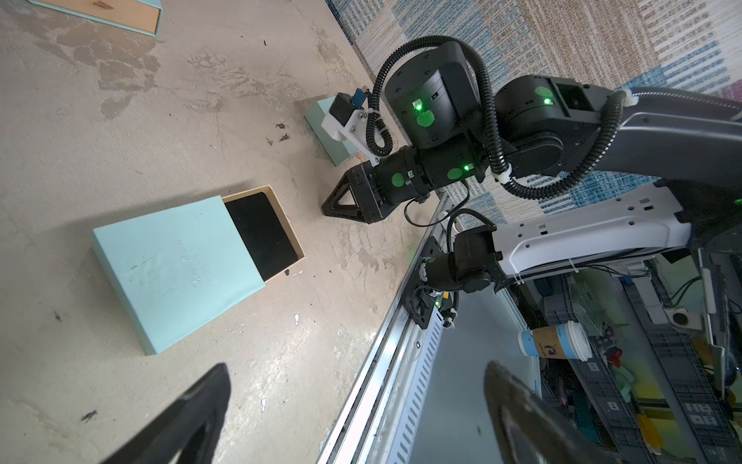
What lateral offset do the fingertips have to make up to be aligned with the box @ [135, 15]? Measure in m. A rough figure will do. 0.22 to the left
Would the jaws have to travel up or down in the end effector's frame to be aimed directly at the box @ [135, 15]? up
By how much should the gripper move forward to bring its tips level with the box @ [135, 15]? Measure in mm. 257
